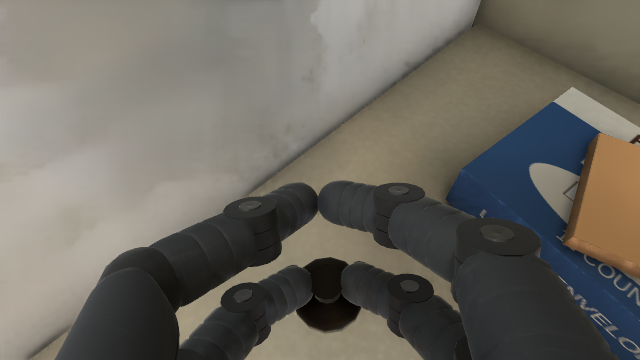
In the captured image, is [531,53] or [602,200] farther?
[531,53]

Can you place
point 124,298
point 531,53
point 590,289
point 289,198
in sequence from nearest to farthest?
1. point 124,298
2. point 289,198
3. point 590,289
4. point 531,53

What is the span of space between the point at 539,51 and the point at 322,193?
0.300 m

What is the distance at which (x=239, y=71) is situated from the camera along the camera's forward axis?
0.577 feet

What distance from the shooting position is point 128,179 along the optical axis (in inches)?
6.73

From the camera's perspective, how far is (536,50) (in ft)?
1.021

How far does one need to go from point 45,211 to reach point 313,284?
4.82 inches

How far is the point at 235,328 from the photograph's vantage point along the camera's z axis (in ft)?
0.357

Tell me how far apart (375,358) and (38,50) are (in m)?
0.204

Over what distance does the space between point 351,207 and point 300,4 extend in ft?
0.392

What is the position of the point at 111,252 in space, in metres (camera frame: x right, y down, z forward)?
(-0.119, 0.041, 0.195)

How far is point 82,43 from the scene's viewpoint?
0.394ft

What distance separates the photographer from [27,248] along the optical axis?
0.514ft

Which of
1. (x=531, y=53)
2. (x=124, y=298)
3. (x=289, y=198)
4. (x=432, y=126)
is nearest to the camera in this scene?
(x=124, y=298)

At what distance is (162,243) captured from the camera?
8.5 cm

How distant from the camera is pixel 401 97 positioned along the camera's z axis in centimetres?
29.3

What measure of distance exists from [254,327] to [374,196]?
0.194 feet

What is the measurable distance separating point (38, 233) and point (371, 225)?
0.498ft

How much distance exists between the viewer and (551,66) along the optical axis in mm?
303

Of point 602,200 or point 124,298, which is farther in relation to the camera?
point 602,200

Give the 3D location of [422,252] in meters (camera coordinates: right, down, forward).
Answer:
(0.027, 0.019, 0.090)

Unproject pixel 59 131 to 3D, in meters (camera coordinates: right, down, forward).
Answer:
(-0.101, -0.019, 0.134)

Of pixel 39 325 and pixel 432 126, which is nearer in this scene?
pixel 39 325
